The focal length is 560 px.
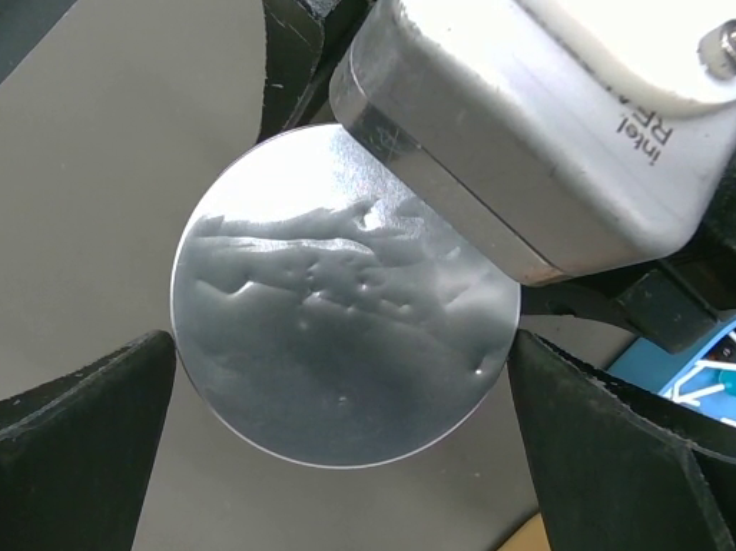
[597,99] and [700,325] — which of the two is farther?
[700,325]

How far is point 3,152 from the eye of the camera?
21.1 cm

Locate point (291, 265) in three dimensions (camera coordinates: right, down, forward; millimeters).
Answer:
(-18, -2, 131)

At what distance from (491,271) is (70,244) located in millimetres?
169

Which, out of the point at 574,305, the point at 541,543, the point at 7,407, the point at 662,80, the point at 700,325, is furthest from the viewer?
the point at 541,543

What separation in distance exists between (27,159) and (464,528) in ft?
0.79

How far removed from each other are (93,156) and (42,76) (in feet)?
0.12

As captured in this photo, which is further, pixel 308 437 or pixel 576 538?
pixel 308 437

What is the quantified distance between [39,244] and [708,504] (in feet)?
0.76

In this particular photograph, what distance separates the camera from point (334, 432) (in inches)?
5.37

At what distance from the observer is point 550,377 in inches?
4.86

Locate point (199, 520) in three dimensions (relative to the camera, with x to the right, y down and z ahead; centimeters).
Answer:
(-7.2, 10.5, 23.7)

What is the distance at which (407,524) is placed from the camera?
249mm

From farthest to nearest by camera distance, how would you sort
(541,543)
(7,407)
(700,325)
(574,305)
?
(541,543) → (574,305) → (700,325) → (7,407)

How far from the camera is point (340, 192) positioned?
0.423 ft

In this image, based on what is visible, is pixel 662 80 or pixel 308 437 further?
pixel 308 437

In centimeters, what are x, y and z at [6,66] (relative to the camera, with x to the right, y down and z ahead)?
(-14.4, -8.3, 21.6)

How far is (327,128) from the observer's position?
4.97 inches

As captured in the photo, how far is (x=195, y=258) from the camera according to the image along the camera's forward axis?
128 mm

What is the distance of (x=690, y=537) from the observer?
0.07 meters

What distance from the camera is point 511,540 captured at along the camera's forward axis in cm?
24.7

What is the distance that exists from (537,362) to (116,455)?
9.4 cm
